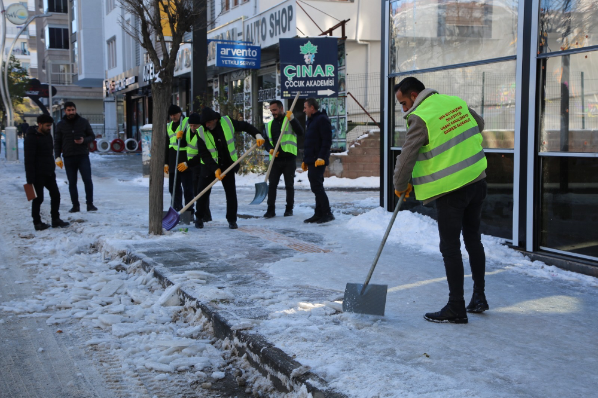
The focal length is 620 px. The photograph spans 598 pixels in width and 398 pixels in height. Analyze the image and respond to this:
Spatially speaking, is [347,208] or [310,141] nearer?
[310,141]

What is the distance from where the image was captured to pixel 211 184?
872cm

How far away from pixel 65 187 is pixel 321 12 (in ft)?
29.7

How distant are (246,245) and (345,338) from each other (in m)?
3.68

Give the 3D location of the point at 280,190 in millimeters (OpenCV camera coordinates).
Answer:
(-438, -194, 14898)

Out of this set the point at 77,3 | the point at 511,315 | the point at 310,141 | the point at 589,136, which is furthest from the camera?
the point at 77,3

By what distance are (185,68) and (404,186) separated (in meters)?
21.8

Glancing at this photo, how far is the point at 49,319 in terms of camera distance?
5121mm

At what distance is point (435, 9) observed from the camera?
852 cm

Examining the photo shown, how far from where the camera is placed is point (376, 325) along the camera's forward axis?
173 inches

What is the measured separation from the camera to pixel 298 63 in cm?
1209

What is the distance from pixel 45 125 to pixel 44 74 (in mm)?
71519

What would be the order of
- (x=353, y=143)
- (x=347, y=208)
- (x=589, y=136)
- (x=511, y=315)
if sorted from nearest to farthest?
(x=511, y=315) < (x=589, y=136) < (x=347, y=208) < (x=353, y=143)

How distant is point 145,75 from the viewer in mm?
28609

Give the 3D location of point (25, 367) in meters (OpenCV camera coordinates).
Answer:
(-1.81, 1.12, 4.11)

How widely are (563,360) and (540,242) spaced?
3155 mm

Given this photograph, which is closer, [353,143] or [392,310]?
[392,310]

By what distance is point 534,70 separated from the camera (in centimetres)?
667

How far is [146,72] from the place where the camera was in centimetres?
2753

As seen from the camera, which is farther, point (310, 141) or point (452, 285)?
point (310, 141)

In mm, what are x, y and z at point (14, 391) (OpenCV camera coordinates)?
(-1718, 1159, 3736)

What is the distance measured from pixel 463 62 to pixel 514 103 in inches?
40.6

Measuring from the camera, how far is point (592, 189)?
244 inches
